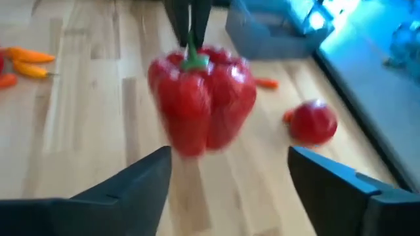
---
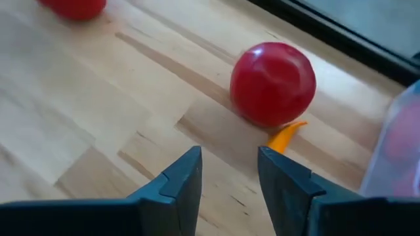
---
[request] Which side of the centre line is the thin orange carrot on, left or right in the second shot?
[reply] Right
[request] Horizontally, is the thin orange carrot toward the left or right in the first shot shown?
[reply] Left
